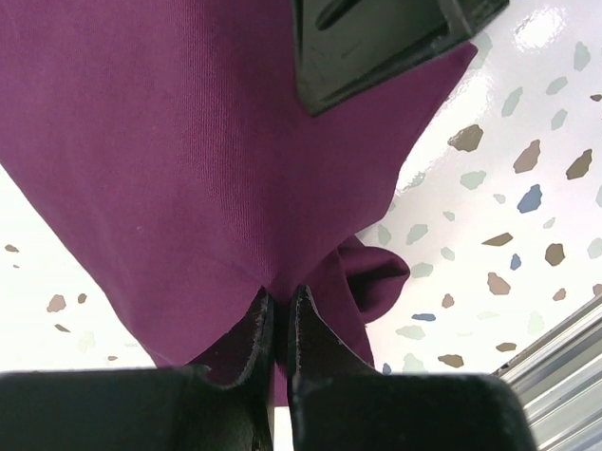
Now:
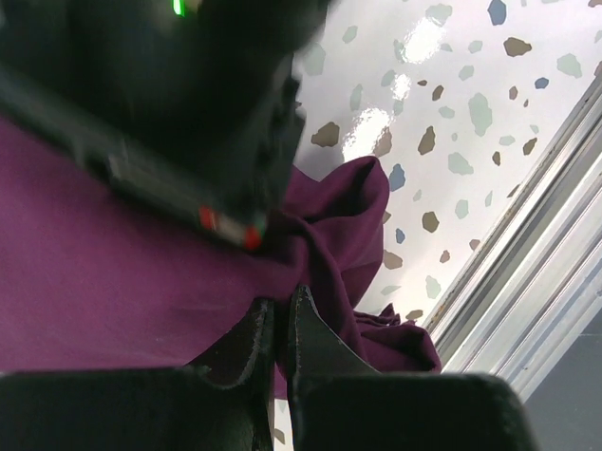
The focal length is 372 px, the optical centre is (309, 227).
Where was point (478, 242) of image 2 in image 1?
out of view
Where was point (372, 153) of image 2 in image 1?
[512, 167]
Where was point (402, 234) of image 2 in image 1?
[518, 261]
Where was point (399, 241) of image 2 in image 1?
[513, 268]
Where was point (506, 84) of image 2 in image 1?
out of view
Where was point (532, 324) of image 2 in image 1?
out of view
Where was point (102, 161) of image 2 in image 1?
moved
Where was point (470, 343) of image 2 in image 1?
[560, 391]
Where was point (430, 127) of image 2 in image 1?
[588, 150]
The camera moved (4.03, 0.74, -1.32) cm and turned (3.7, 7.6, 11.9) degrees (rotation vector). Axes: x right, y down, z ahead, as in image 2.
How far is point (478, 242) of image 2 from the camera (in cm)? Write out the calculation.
In image 1: out of view, so can't triangulate
Estimated depth ≈ 27.8 cm
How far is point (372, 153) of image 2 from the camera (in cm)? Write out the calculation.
In image 1: (512, 167)
Lens distortion: small
Corrected for the turn = (512, 167) rotated by (-3.7, -7.6, -11.9) degrees = (438, 161)
Shift in x = 438 - 372 = 66 px
Pixels from centre = 438 - 309 = 129 px
Depth = (focal length × move right - pixels from centre × move ahead) / shift = (372 × 4.03 - 129 × (-1.32)) / 66 = (1499.16 - (-170.28)) / 66 = 1669.44 / 66 = 25.3 cm
